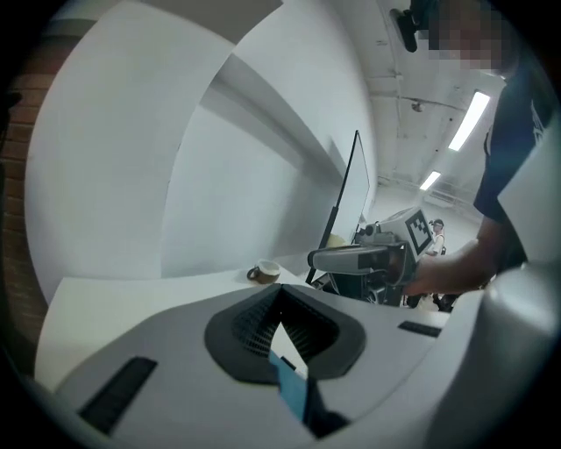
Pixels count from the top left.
Of the two, the point at (177, 167) and the point at (166, 180), the one nearest the camera is the point at (166, 180).
The real-world distance between the point at (166, 180) and the point at (175, 260) is approximately 385 millimeters.
A straight line from the point at (182, 181) to the point at (177, 167) would be 59 millimeters long.
From the point at (247, 295) to the point at (344, 115) it is 1370 millimeters.
From where the picture was taken, the point at (175, 260) is about 470 millimeters away.
